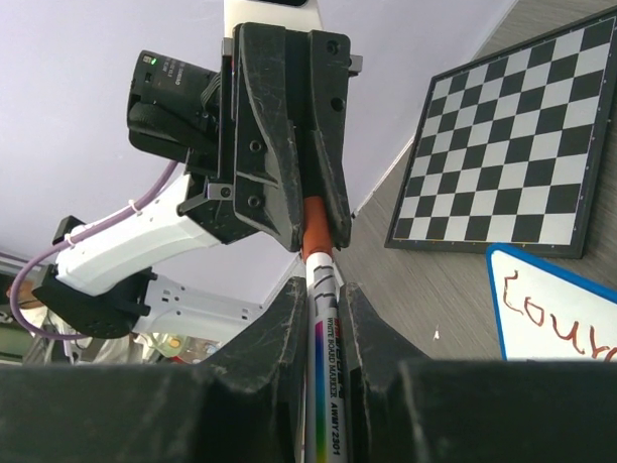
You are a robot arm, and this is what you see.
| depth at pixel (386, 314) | 674 millimeters |
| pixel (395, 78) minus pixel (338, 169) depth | 575 millimeters |
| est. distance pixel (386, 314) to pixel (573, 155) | 342 millimeters |
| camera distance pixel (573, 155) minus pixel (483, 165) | -108 millimeters |
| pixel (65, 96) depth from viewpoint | 678 millimeters |
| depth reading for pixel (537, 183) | 503 millimeters |
